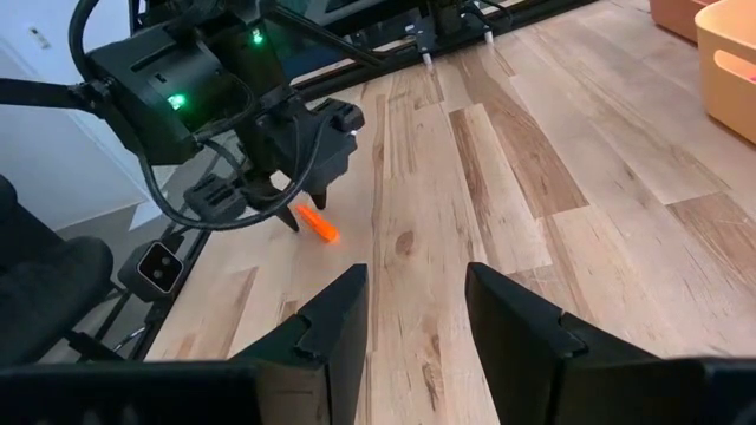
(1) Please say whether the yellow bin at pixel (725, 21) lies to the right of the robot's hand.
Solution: yes
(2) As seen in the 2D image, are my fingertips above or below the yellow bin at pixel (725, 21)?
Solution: In the 2D image, the fingertips are below the yellow bin at pixel (725, 21).
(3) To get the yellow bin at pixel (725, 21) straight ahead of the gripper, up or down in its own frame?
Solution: Move the gripper up.
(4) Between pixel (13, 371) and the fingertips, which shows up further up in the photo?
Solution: In the photo, the fingertips appear further up.
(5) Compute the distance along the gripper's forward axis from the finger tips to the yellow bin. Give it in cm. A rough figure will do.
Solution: The yellow bin: 25 cm.
